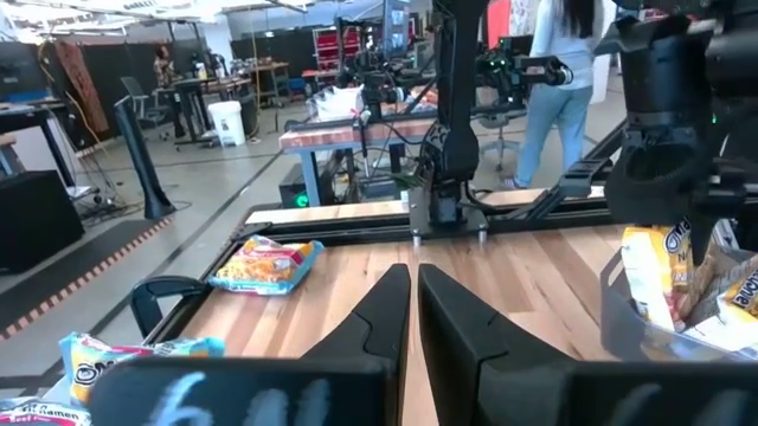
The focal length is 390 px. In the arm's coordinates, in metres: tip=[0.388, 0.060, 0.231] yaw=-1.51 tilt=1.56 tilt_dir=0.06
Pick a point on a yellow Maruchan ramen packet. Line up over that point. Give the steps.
Yellow Maruchan ramen packet: pixel (656, 250)
Going straight down, the gripper lands: below the image
Offset right in the image ≈ 0.212 m
Offset up in the image ≈ 0.197 m
Image right, in the arm's axes = (cos(yaw), sin(yaw)) = (cos(-1.51), sin(-1.51)) = (0.061, -0.998)
Image up, in the arm's axes = (-sin(yaw), cos(yaw)) = (0.998, 0.061)
Move = offset right × image right + offset up × image up = 0.212 × (0.061, -0.998) + 0.197 × (0.998, 0.061) = (0.210, -0.200) m
New position = tip + move = (0.388, 0.060) + (0.210, -0.200) = (0.598, -0.140) m
Length of the move = √(0.210² + (-0.200)²) = 0.290 m
Already lined up (within 0.02 m)? 0.290 ≥ 0.02, so no
